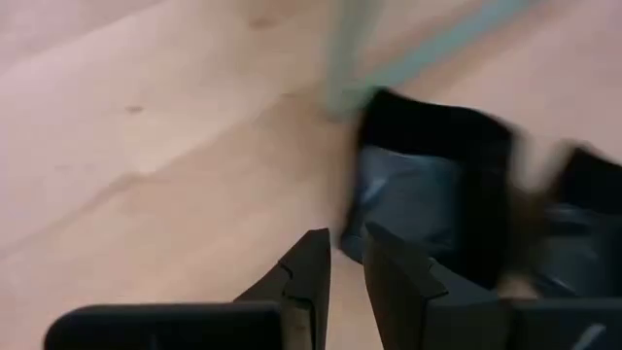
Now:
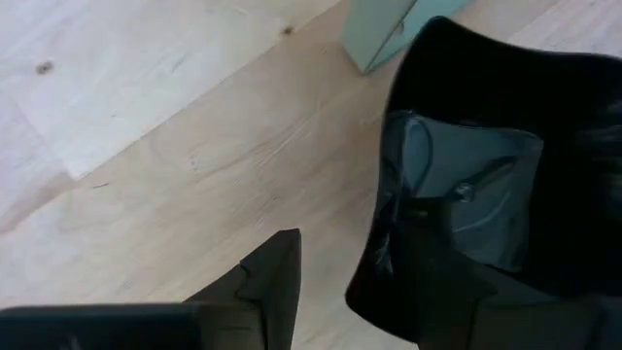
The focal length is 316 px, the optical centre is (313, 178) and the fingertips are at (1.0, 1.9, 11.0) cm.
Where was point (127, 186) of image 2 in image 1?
[179, 181]
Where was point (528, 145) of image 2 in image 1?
[446, 167]
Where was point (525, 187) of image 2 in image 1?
[448, 196]
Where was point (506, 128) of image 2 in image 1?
[432, 156]
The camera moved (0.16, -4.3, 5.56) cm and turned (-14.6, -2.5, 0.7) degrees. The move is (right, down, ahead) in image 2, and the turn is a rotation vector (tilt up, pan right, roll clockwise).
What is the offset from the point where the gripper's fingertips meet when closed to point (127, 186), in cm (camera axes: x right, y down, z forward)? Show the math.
In image 1: (179, 181)
Lens distortion: small
Corrected for the turn = (179, 181) rotated by (14.6, 2.5, -0.7) degrees = (191, 101)
Shift in y = 101 - 186 = -85 px
Pixels from centre = 101 - 178 = -77 px
Depth = (focal length * move down - pixels from centre * move ahead) / shift = (316 * (-4.3) - (-77) * 5.56) / (-85) = (-1358.8 - (-428.12)) / (-85) = -930.68 / (-85) = 10.9 cm
Right of the camera = (x - centre x) * depth / focal length = (127 - 313) * 10.9 / 316 = -6.4 cm
Down from the camera = (y - centre y) * depth / focal length = (186 - 178) * 10.9 / 316 = 0.3 cm
From the fingertips = (right, down, depth) - fingertips = (-6.4, 0.3, 10.9) - (1.0, 1.9, 11.0) = (-7.4, -1.6, -0.1) cm
Would closing now pinch that exact spot? no
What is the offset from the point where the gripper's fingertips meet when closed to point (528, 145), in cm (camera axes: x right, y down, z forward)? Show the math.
In image 1: (446, 167)
Lens distortion: small
Corrected for the turn = (446, 167) rotated by (14.6, 2.5, -0.7) degrees = (468, 81)
Shift in y = 81 - 145 = -64 px
Pixels from centre = 81 - 178 = -97 px
Depth = (focal length * move down - pixels from centre * move ahead) / shift = (316 * (-4.3) - (-97) * 5.56) / (-64) = (-1358.8 - (-539.32)) / (-64) = -819.48 / (-64) = 12.8 cm
Right of the camera = (x - centre x) * depth / focal length = (528 - 313) * 12.8 / 316 = 8.7 cm
Down from the camera = (y - centre y) * depth / focal length = (145 - 178) * 12.8 / 316 = -1.3 cm
From the fingertips = (right, down, depth) - fingertips = (8.7, -1.3, 12.8) - (1.0, 1.9, 11.0) = (7.7, -3.2, 1.8) cm
Would closing now pinch that exact spot? no
